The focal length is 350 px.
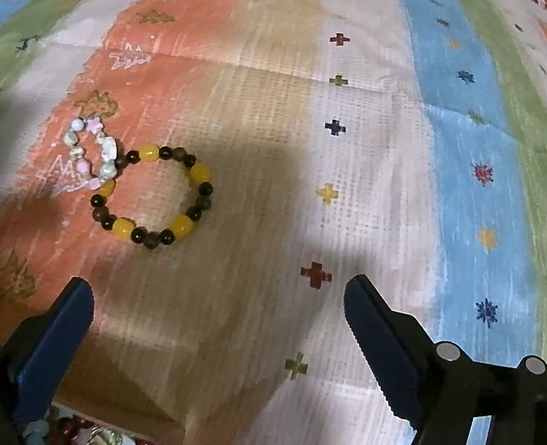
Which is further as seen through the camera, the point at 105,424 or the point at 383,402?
the point at 383,402

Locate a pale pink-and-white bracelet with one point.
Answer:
(94, 156)

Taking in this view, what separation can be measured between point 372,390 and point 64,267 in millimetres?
205

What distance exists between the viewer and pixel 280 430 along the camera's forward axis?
0.162 m

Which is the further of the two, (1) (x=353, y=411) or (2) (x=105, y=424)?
(1) (x=353, y=411)

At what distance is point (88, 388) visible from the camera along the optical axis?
0.542 feet

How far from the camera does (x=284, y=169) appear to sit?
0.239m

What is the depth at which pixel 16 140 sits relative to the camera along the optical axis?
8.73 inches

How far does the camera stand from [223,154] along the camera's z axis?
23.9 cm

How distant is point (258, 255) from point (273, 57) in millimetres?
184

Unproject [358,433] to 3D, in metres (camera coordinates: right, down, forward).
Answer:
(0.053, 0.122, 0.169)

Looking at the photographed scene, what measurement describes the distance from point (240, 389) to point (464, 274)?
0.170 meters

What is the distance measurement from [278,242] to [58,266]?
145 millimetres

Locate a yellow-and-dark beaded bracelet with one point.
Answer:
(151, 198)

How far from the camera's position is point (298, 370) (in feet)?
0.596

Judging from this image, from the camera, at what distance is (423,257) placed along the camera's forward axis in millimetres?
221

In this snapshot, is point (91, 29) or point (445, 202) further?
point (91, 29)

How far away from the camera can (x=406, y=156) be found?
253 mm

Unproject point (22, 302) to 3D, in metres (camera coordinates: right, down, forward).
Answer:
(-0.160, 0.057, 0.177)
